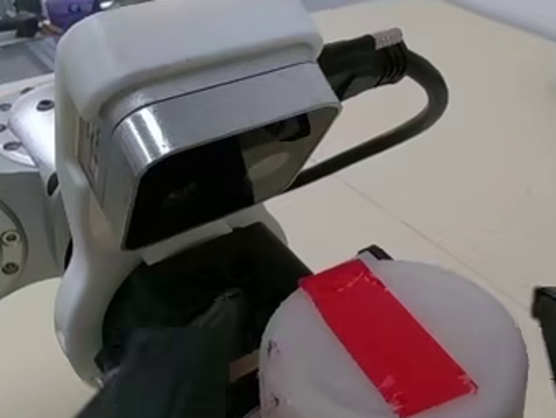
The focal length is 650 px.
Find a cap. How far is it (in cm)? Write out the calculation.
Position in the image: (392, 399)
Endpoints: (262, 408), (522, 408)
Apparent size = 522 - 262 = 260 px
Real size ~ 3.6 cm
Distance = focal length * real size / apparent size = 650 * 3.6 / 260 = 9.0 cm
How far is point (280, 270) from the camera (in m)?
0.16
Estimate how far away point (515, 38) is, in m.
0.73
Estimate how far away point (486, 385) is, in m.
0.09
